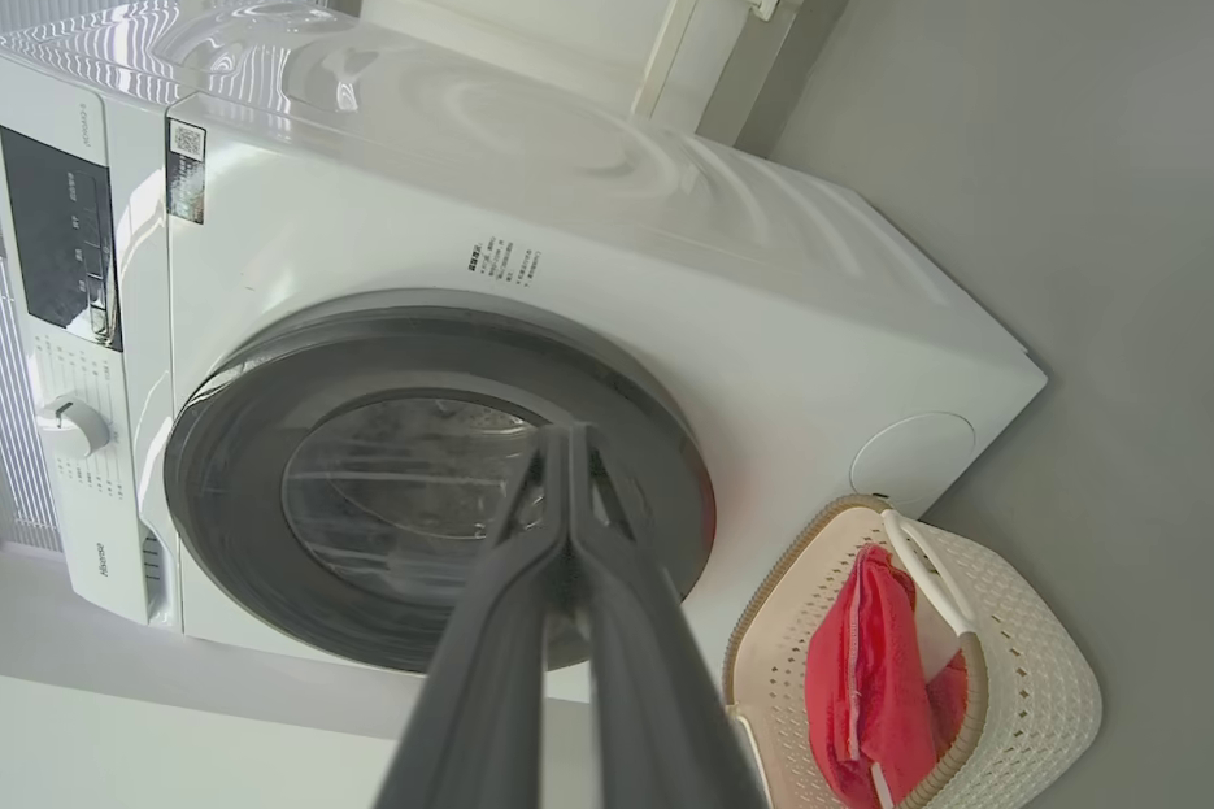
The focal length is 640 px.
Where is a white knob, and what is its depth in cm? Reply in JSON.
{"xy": [72, 427], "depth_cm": 54.4}
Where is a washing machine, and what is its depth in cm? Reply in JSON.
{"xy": [371, 259], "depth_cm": 45.4}
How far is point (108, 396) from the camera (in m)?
0.541
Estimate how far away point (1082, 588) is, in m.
0.487
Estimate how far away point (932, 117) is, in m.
0.780
